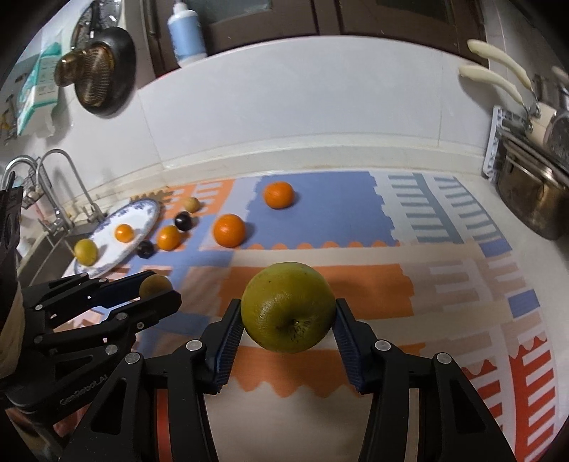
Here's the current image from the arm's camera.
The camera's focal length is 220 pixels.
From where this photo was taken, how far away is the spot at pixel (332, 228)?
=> ~25.7 cm
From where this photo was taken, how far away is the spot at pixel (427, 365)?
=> ~6.2 cm
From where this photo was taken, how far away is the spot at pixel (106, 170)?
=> ~42.6 cm
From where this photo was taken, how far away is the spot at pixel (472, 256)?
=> ~18.9 cm
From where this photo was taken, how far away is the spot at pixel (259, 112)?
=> ~33.4 cm
